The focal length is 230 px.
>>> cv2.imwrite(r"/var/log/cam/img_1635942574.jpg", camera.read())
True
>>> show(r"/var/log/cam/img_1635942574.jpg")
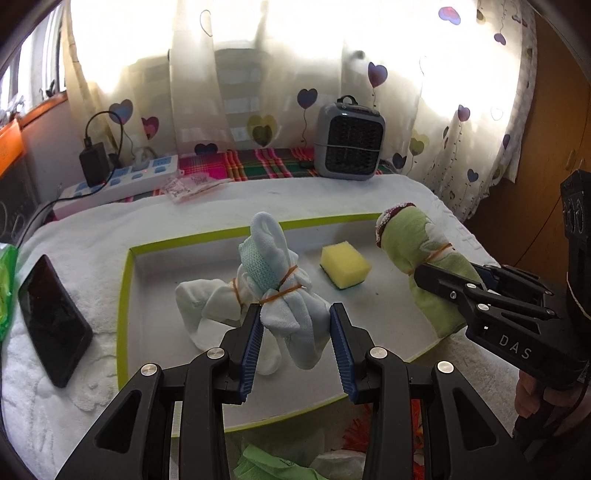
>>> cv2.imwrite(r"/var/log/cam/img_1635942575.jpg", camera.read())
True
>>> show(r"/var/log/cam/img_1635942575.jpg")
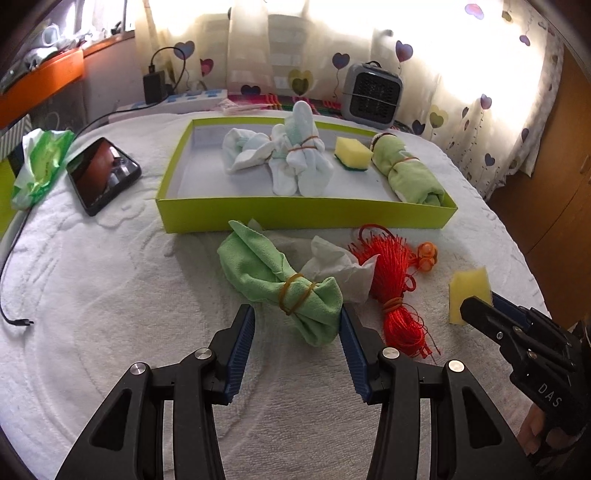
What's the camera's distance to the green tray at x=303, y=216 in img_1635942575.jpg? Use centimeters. 16.7 centimeters
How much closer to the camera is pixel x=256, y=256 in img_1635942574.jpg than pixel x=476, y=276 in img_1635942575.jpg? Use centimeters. 2.3 centimeters
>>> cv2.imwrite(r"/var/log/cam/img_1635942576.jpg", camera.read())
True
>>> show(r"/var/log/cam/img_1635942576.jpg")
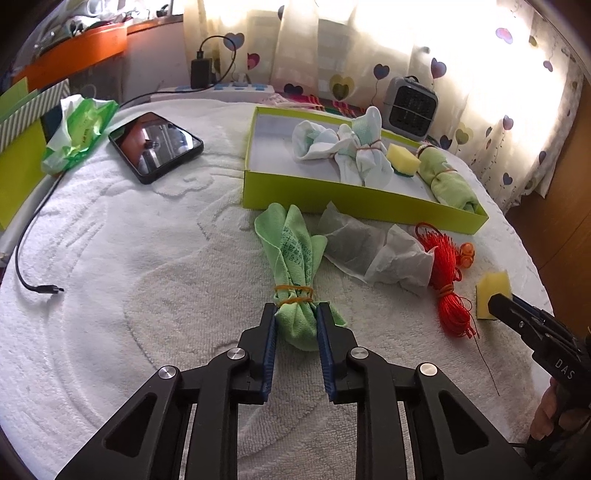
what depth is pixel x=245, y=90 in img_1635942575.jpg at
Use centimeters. 42.0 centimeters
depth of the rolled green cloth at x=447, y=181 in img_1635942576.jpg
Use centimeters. 21.8 centimeters
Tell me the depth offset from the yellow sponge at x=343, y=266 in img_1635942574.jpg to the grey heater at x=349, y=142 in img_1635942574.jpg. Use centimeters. 14.7 centimeters
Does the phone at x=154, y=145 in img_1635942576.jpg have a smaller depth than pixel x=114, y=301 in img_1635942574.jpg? nope
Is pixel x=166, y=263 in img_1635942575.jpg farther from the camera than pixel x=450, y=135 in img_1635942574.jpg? nope
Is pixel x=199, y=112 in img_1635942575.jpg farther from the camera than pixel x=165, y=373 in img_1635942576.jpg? yep
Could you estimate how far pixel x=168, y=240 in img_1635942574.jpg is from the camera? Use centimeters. 17.2 centimeters
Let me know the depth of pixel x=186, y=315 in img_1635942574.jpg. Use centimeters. 14.1 centimeters
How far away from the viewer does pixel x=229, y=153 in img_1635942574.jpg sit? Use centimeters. 40.8 centimeters
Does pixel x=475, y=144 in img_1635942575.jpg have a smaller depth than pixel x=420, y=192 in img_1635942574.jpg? nope
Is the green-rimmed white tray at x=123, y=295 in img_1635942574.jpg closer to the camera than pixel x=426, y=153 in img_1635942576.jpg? yep
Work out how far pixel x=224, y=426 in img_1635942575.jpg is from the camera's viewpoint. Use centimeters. 9.2 centimeters
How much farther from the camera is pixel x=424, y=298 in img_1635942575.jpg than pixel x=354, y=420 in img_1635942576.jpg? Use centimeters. 6.5 centimeters
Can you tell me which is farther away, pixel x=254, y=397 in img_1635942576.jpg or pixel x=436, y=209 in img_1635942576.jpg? pixel x=436, y=209 in img_1635942576.jpg
